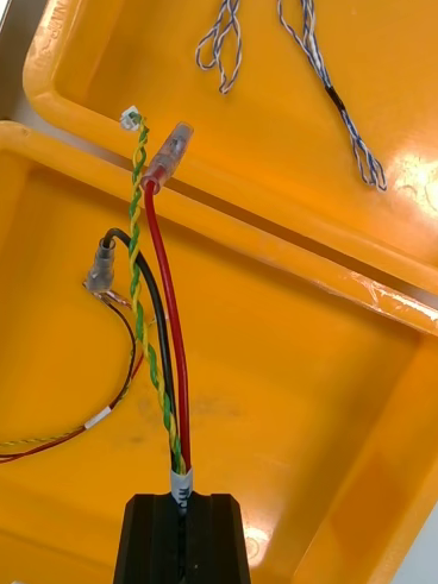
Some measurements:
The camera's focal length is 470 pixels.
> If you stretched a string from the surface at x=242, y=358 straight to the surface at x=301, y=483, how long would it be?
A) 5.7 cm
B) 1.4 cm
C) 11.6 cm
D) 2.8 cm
C)
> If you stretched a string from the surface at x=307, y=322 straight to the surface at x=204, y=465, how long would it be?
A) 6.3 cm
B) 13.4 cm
B)
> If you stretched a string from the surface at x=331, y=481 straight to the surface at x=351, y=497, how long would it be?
1.8 cm
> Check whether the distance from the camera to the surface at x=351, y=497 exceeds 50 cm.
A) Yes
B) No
B)
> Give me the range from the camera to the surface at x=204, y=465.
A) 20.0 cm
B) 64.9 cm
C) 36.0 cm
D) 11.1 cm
C)
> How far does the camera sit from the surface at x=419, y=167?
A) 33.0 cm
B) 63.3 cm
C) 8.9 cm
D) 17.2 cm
A)
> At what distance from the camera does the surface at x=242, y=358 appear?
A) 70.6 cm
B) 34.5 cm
B)
